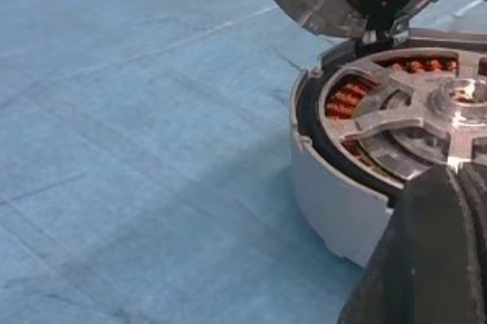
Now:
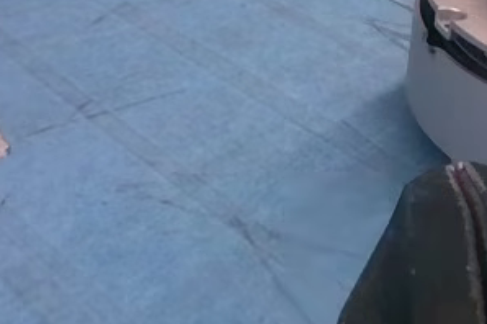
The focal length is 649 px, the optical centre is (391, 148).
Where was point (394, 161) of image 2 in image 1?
[281, 239]
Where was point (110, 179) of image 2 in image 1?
[0, 274]
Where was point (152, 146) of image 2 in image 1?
[45, 237]
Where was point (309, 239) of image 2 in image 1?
out of view
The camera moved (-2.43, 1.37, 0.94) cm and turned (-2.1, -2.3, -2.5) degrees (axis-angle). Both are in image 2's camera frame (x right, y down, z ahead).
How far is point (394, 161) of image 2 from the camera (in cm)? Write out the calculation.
In image 1: (281, 239)
Lens distortion: small
Corrected for the turn = (281, 239) rotated by (2.1, 2.3, 2.5) degrees = (305, 210)
Shift in x = 305 - 394 = -89 px
Pixels from centre = 305 - 391 = -86 px
Depth = (focal length * move right - pixels from centre * move ahead) / shift = (649 * (-2.43) - (-86) * 0.94) / (-89) = (-1577.07 - (-80.84)) / (-89) = -1496.23 / (-89) = 16.8 cm
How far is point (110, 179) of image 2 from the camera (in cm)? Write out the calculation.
In image 1: (0, 274)
Lens distortion: too large to triangulate
Estimated depth ≈ 15.1 cm
